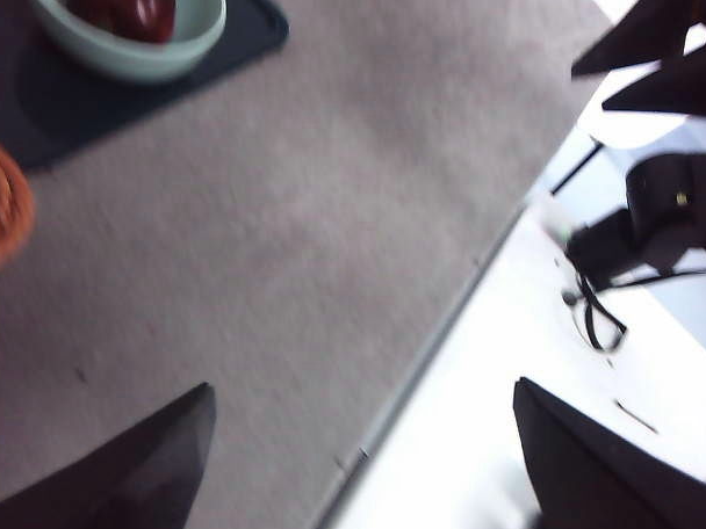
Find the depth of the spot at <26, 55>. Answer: 34.2 cm from the camera.
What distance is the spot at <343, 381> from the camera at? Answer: 36.1 cm.
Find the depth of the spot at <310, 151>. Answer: The camera is 43.0 cm from the spot at <310, 151>.
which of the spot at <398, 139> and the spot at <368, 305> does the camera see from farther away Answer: Probably the spot at <398, 139>.
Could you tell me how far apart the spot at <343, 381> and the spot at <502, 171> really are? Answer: Roughly 30.4 cm in a straight line.
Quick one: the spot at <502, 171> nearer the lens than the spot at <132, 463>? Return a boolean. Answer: False
